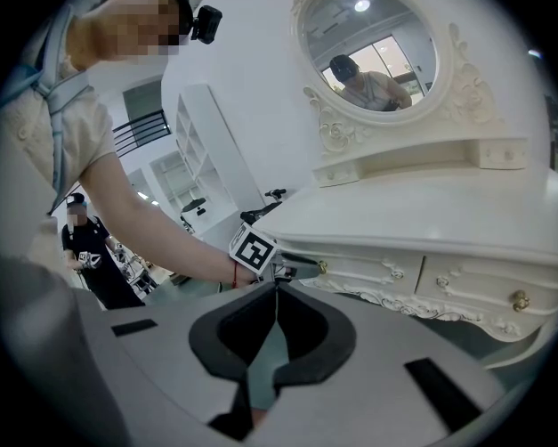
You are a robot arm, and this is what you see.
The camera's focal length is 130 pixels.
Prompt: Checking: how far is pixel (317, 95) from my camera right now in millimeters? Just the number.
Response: 391

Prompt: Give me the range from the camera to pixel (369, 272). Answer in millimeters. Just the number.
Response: 242

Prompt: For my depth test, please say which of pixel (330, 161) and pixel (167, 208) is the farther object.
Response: pixel (167, 208)

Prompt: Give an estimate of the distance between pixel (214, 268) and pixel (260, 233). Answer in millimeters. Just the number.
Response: 108

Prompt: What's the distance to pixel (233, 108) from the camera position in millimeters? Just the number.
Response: 754

